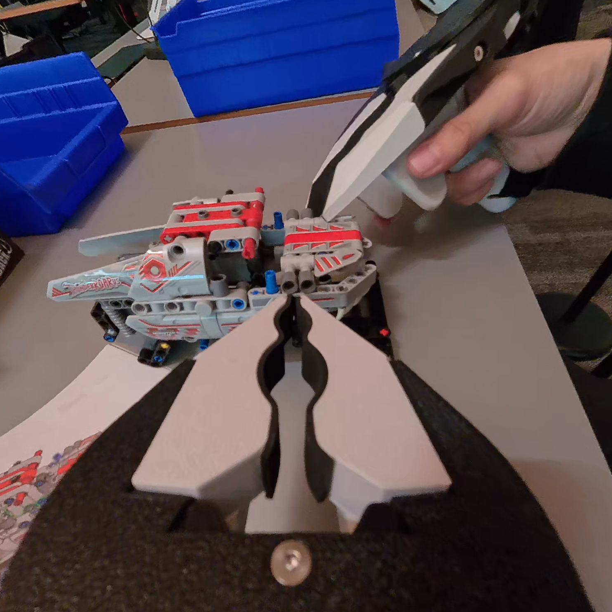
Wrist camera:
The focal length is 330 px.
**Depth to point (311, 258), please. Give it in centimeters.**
Somewhere near 16.1 centimeters.

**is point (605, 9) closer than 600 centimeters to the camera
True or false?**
true

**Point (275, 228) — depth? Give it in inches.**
It's about 7.2 inches away.

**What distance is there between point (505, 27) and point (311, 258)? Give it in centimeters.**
About 14.2 centimeters.

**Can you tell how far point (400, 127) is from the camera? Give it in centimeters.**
It's 17.0 centimeters away.

